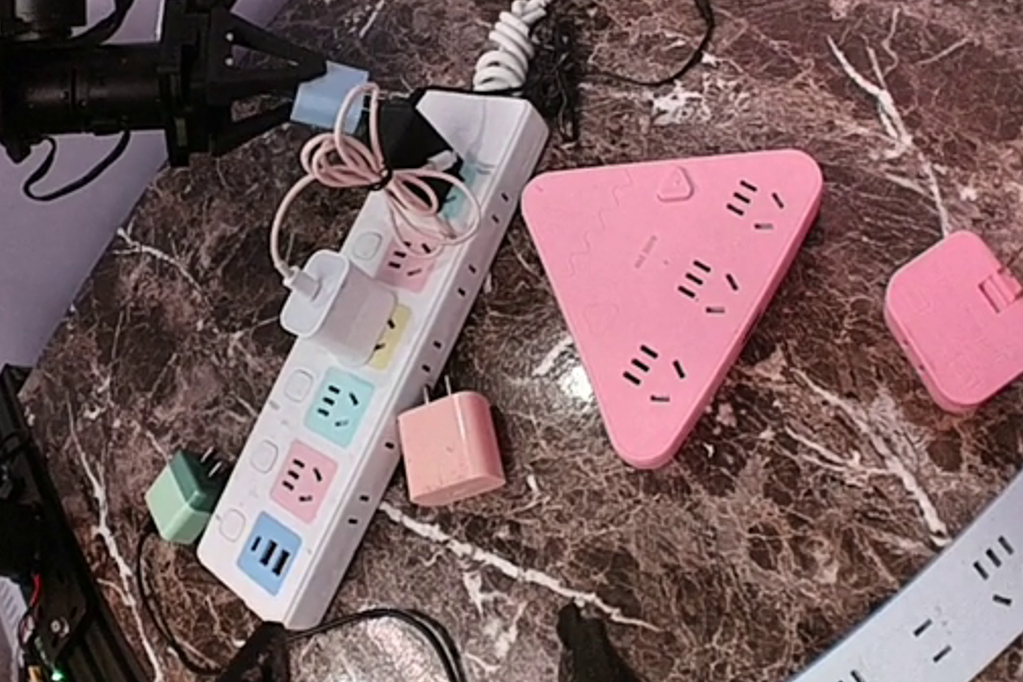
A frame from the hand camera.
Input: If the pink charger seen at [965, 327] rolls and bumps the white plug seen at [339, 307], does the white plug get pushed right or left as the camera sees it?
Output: left
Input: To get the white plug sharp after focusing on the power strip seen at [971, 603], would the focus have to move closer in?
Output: no
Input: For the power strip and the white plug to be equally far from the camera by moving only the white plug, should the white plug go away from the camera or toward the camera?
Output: toward the camera
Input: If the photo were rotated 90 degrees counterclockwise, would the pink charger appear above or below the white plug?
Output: above
